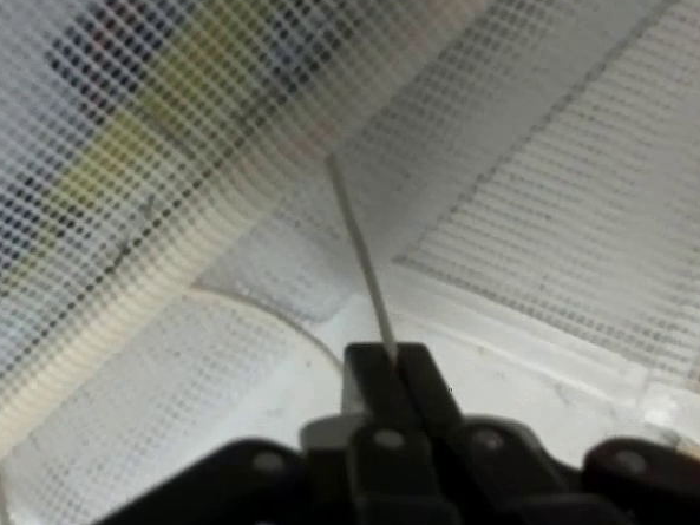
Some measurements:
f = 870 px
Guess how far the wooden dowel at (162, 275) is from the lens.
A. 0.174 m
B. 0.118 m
A
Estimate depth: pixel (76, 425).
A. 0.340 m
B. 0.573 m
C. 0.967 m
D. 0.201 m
D
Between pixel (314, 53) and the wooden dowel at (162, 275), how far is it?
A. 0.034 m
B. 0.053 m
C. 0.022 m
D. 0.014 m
B
